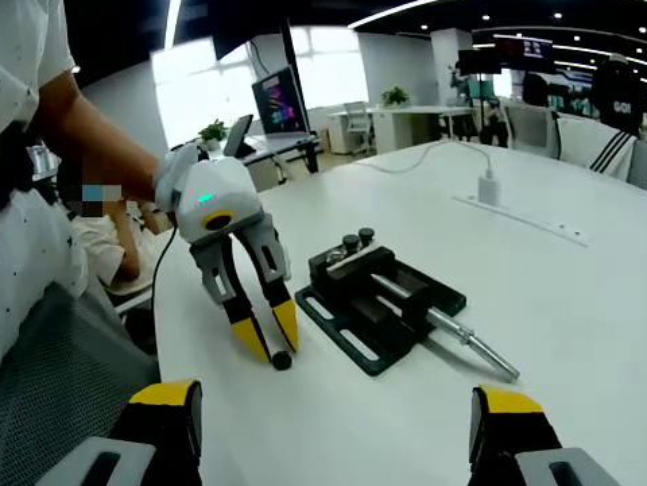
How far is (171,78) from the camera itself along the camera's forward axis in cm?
334.7

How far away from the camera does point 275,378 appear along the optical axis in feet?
0.773

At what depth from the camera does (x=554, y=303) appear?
233mm

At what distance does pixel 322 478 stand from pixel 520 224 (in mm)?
455

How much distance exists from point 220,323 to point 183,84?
4474 millimetres

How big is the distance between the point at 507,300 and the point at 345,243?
19.3cm

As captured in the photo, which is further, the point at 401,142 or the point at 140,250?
the point at 401,142

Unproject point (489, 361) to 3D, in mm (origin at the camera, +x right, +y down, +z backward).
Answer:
(134, 94, -187)

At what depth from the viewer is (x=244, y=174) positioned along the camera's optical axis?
0.779ft

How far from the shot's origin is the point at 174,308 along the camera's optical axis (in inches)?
14.18

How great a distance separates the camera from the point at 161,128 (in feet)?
11.577

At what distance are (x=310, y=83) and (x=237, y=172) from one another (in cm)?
483.9

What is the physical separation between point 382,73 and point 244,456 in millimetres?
5763

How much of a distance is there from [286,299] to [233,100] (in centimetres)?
446.1

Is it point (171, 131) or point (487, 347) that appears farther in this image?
point (171, 131)

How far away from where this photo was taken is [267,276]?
267 mm

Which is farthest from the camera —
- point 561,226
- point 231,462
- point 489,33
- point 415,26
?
point 415,26

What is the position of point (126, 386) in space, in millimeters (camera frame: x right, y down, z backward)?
(-207, 148, -218)

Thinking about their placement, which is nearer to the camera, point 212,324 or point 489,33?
point 212,324

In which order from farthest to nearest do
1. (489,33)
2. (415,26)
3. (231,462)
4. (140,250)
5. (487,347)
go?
(415,26) → (489,33) → (140,250) → (487,347) → (231,462)

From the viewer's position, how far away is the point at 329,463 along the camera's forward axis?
15.7cm

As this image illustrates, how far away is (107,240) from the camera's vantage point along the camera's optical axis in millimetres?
750

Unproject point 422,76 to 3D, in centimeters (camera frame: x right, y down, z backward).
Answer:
(206.6, -352.4, -503.4)
